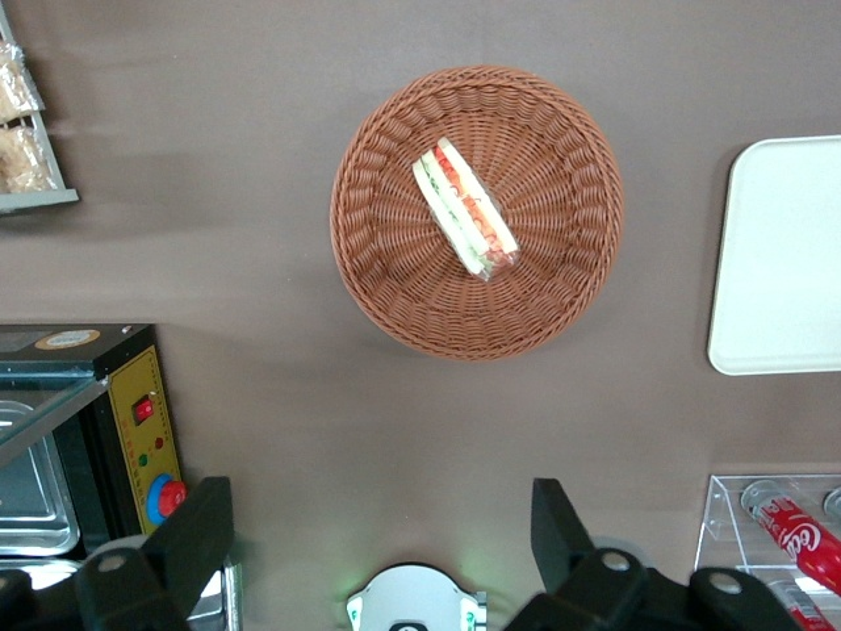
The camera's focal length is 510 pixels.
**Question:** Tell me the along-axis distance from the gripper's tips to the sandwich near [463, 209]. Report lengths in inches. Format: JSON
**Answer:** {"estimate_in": 12.9}

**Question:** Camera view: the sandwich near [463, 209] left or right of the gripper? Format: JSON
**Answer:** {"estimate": "right"}

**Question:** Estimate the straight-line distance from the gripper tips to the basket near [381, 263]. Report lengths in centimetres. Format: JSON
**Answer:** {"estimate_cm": 42.3}

